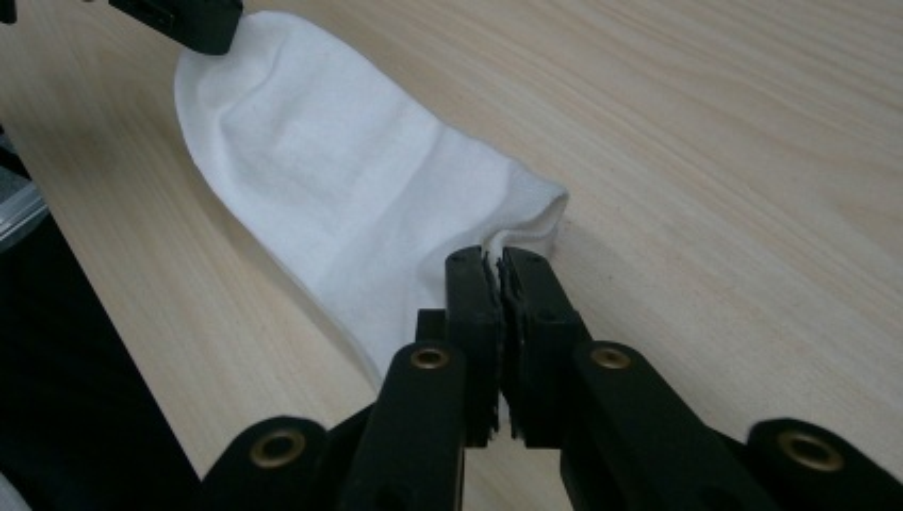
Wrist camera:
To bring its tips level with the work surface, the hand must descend 6.7 cm.
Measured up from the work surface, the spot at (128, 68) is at 0.0 cm.
